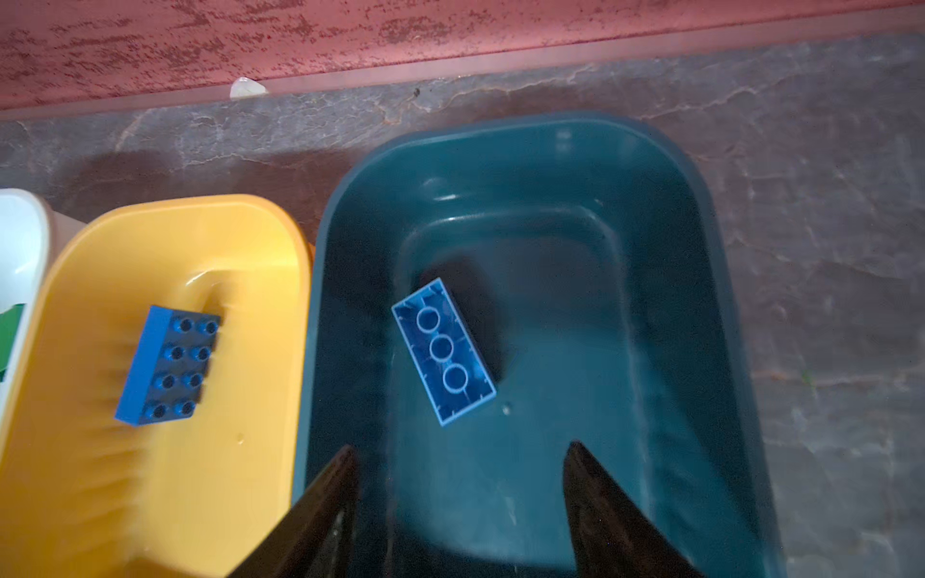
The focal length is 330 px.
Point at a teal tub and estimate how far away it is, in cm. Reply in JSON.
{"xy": [554, 213], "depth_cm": 18.9}
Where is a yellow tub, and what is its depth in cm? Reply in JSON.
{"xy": [165, 498], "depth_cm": 20.3}
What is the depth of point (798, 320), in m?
0.17
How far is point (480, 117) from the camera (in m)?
0.22
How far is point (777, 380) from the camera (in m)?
0.16
